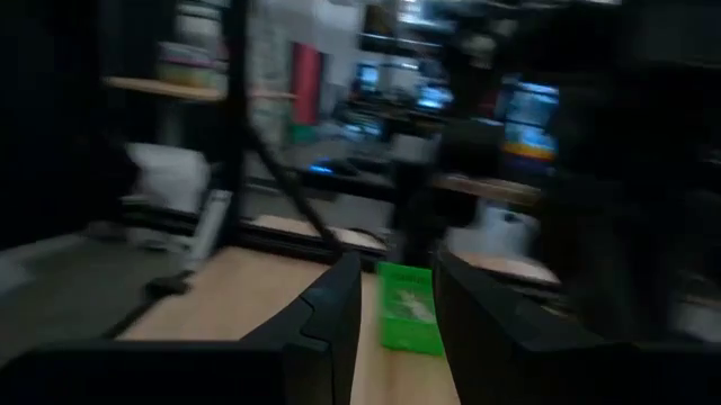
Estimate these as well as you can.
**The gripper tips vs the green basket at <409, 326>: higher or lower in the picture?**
Higher.

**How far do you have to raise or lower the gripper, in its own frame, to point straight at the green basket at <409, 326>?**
Down by 26.0 cm.

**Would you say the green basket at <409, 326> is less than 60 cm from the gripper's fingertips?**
Yes.

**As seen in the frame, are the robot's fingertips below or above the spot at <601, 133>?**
Below.

